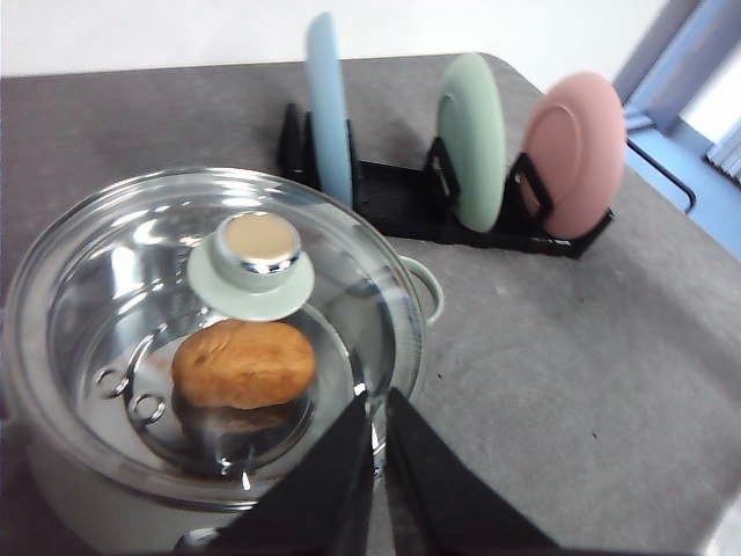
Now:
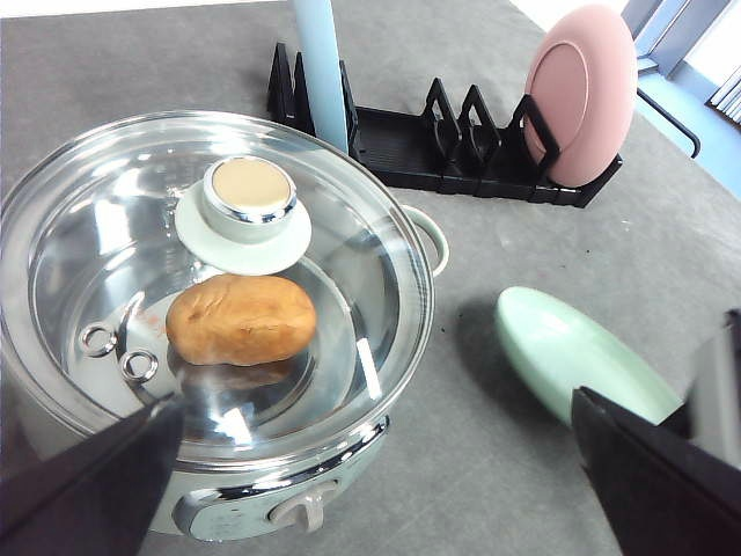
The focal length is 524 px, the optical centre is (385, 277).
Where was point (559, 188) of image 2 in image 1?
[553, 240]
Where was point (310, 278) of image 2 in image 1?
[311, 324]
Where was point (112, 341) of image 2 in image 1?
[123, 383]
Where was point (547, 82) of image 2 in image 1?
[541, 142]
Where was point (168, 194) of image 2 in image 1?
[180, 243]
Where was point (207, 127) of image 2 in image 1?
[221, 182]
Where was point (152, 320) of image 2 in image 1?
[159, 363]
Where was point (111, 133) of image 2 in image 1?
[132, 187]
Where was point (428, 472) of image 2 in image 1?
hidden
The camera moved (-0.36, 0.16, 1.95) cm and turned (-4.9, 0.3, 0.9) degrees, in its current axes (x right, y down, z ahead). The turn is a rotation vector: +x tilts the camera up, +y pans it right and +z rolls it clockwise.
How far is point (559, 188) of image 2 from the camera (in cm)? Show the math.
Same point in image 1: (553, 240)
Lens distortion: small
With the camera's turn undone = (553, 240) rotated by (4.9, -0.3, -0.9) degrees = (551, 192)
Shift in x = 551 − 559 = -8 px, too small to triangulate
Estimated depth ≈ 66.0 cm
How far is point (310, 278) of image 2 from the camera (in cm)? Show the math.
Same point in image 1: (311, 324)
Lens distortion: small
With the camera's turn undone = (311, 324) rotated by (4.9, -0.3, -0.9) degrees = (309, 280)
Shift in y = 280 − 278 = 2 px, too small to triangulate
Estimated depth ≈ 42.8 cm
